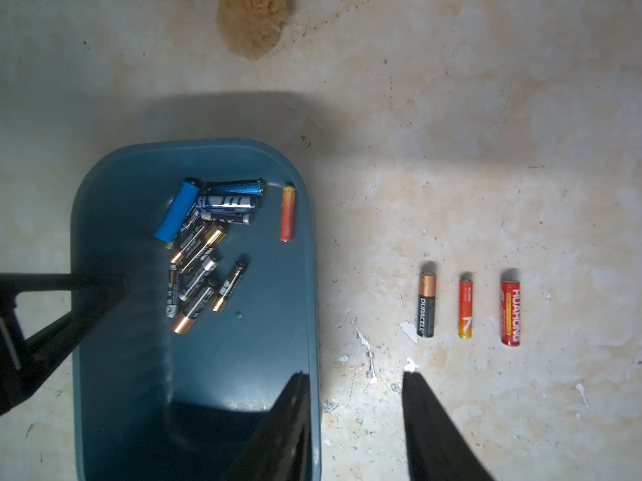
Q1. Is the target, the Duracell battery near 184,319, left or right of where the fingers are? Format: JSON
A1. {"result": "left"}

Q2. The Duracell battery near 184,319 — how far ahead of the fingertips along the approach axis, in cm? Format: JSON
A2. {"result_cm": 12.1}

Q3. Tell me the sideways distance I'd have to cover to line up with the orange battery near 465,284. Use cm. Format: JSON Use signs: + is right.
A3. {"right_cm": 9.2}

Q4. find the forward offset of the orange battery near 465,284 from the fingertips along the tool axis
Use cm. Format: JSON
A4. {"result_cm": 11.5}

